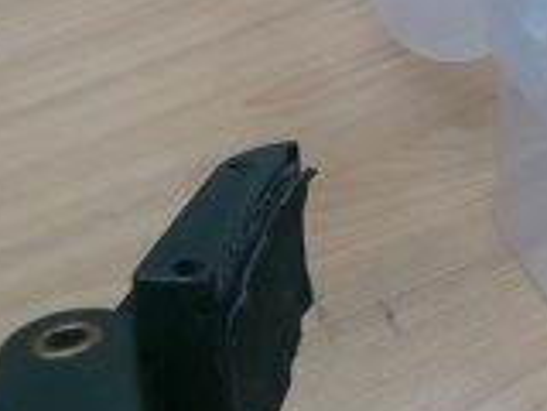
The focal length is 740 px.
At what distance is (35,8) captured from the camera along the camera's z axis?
38.3 cm

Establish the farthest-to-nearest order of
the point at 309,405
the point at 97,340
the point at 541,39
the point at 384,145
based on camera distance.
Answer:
the point at 384,145 → the point at 309,405 → the point at 541,39 → the point at 97,340

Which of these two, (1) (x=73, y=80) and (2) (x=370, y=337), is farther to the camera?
(1) (x=73, y=80)

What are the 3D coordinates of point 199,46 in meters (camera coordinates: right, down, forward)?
(-0.032, -0.074, 0.350)

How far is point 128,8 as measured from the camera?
1.223 ft

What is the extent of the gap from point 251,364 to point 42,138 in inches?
10.63

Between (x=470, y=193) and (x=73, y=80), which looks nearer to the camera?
(x=470, y=193)

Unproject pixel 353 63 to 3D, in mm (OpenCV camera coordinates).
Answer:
(36, -63, 328)

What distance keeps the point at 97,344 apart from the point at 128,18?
318 mm

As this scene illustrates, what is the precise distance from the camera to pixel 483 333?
9.64 inches

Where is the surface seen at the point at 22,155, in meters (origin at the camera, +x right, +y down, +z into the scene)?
(-0.100, -0.021, 0.328)

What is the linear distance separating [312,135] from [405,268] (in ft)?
0.243

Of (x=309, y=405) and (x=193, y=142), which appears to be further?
(x=193, y=142)

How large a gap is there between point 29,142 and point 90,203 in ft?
0.154

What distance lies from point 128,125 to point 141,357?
0.262 metres

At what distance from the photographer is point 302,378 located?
250 mm

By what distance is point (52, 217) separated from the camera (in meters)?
0.306

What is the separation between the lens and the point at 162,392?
7.7 centimetres

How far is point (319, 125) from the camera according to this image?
1.020ft

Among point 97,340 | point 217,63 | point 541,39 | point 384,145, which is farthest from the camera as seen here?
point 217,63

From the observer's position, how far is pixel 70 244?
29.8cm

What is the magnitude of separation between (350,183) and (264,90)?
0.065m

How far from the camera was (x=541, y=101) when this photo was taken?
0.596ft
